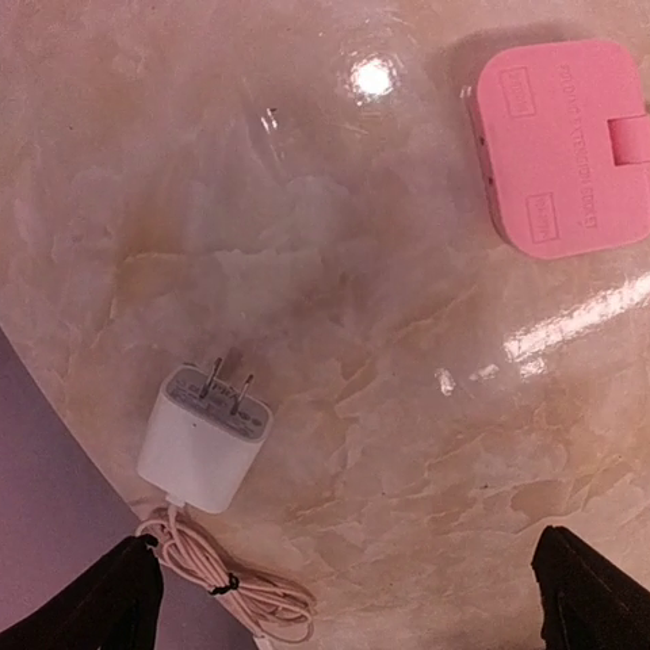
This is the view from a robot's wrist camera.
Q: Can I get the width of the plug at pixel <209, 429>? In centimeters, please.
A: Best guess: 4.0 cm.
Q: Estimate depth: the plug at pixel <209, 429>. In centimeters, please.
A: I'd estimate 15.9 cm.
Q: What's the z-distance of the pink charger from the camera? In centimeters, please.
A: Roughly 12.0 cm.
Q: I'd like to know the distance between the pink charger at pixel <564, 125> and the plug at pixel <209, 429>. In centimeters, please.
A: It's about 15.0 cm.
